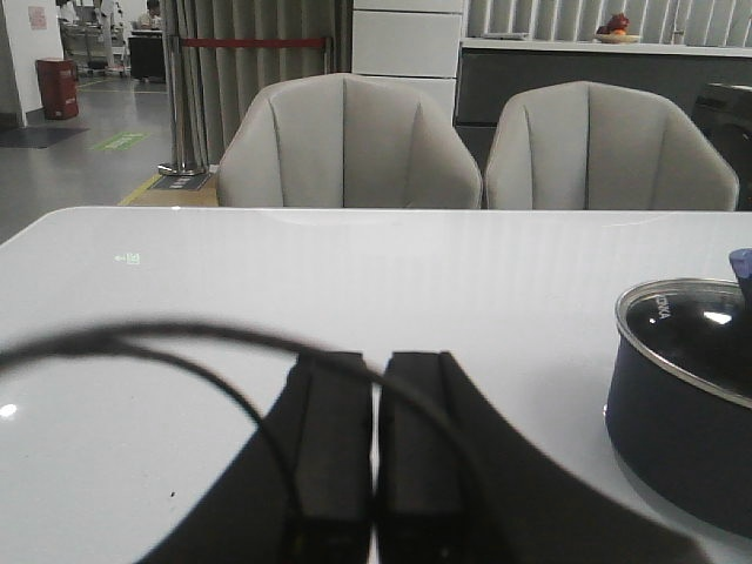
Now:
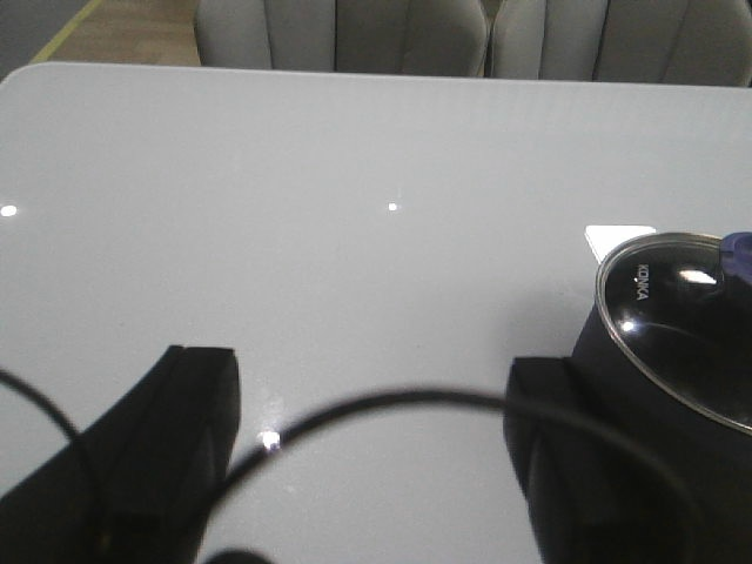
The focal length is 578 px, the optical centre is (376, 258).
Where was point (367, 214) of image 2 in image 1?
[378, 306]
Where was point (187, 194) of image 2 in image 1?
[201, 294]
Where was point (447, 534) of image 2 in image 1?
out of view
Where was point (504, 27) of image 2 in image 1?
[495, 177]
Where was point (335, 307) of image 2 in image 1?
hidden
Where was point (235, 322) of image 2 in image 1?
[245, 394]
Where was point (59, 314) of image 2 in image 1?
[61, 391]
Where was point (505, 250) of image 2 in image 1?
[521, 332]
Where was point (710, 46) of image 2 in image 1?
[689, 187]
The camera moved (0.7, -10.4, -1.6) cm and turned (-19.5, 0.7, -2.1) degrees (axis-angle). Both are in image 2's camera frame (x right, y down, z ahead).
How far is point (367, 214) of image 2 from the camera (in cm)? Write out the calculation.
Match in image 1: (378, 306)
Lens distortion: small
With the camera's turn undone = (378, 306) rotated by (19.5, -0.7, 2.1) degrees = (373, 106)
Shift in y = 106 − 214 = -108 px
Pixels from centre = 106 − 258 = -152 px
Depth = (focal length × move down − pixels from centre × move ahead) ÷ shift = (578 × (-10.4) − (-152) × (-1.6)) ÷ (-108) = (-6011.2 − 243.2) ÷ (-108) = -6254.4 ÷ (-108) = 57.9 cm
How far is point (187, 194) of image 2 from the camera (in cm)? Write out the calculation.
Match in image 1: (201, 294)
Lens distortion: small
With the camera's turn undone = (201, 294) rotated by (19.5, -0.7, 2.1) degrees = (189, 86)
Shift in y = 86 − 194 = -108 px
Pixels from centre = 86 − 258 = -172 px
Depth = (focal length × move down − pixels from centre × move ahead) ÷ shift = (578 × (-10.4) − (-172) × (-1.6)) ÷ (-108) = (-6011.2 − 275.2) ÷ (-108) = -6286.4 ÷ (-108) = 58.2 cm
